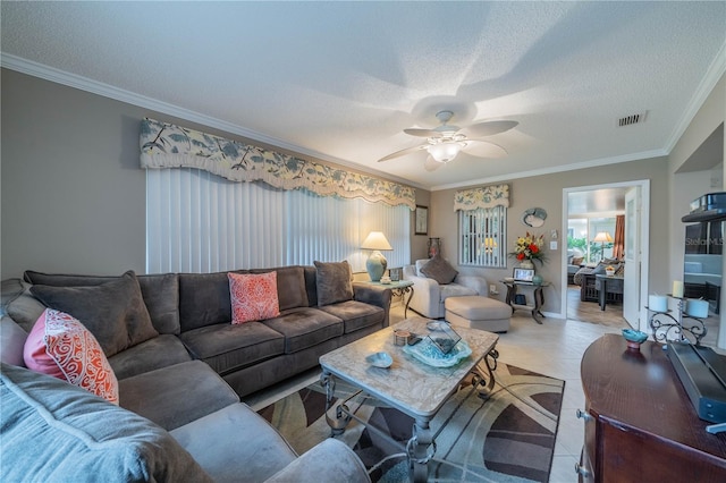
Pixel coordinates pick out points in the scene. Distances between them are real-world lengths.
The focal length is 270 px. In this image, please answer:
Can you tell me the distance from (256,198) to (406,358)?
7.55 ft

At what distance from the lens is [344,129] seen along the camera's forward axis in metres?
2.76

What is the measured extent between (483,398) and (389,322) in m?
1.62

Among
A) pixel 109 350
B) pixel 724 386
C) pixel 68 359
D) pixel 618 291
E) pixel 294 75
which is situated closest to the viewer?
pixel 724 386

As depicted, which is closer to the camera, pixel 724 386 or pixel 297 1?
pixel 724 386

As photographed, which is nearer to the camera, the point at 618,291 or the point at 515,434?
the point at 515,434

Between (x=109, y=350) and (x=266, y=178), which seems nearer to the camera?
(x=109, y=350)

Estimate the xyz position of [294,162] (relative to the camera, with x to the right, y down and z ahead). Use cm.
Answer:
(-83, -95, 320)

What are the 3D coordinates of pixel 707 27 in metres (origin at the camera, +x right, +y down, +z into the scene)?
(1.85, -1.15, 1.43)

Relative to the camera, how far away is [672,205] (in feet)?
10.2

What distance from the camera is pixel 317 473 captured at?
73 cm

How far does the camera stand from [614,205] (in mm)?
6809

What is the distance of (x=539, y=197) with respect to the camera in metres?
4.27

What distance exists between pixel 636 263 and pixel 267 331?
471 cm

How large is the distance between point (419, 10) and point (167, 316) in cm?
261

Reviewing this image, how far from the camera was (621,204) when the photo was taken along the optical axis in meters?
6.63

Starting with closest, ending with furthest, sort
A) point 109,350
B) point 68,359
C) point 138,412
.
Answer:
point 68,359
point 138,412
point 109,350

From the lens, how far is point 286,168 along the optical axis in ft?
10.3

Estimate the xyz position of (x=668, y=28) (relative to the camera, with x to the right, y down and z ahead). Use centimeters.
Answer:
(166, -116, 144)

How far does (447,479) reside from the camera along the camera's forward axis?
1348mm

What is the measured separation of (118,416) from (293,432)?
1.47 metres

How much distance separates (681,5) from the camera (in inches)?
51.2

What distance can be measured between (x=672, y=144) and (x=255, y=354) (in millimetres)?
4851
